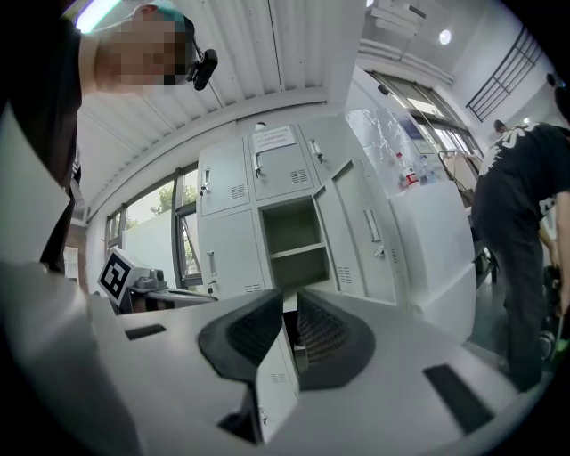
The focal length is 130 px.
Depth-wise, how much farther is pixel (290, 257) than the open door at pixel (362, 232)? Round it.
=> approx. 57cm
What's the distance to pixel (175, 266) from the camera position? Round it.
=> approx. 127cm
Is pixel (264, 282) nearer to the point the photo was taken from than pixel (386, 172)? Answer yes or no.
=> yes
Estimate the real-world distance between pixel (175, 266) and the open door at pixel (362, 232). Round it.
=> approx. 183cm
